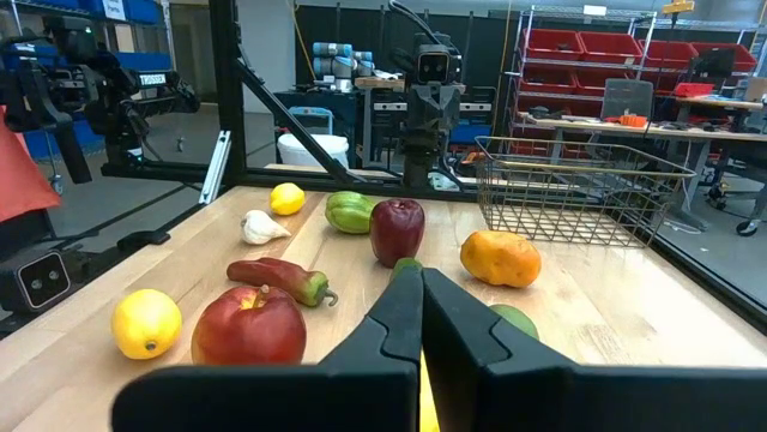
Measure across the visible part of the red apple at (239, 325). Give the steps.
True size ≈ 7.1 cm
Edge pixels: (197, 325), (305, 325)
Size in pixels = 305 - 197 = 108 px
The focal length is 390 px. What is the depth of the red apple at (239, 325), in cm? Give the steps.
Depth = focal length · true size / size in pixels = 390 · 7.1 / 108 = 25.6 cm
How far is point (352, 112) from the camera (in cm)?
262.4
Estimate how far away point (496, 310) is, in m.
0.347
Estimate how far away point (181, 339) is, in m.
0.345
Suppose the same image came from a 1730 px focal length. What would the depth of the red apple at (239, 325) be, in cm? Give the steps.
Depth = focal length · true size / size in pixels = 1730 · 7.1 / 108 = 113.7 cm
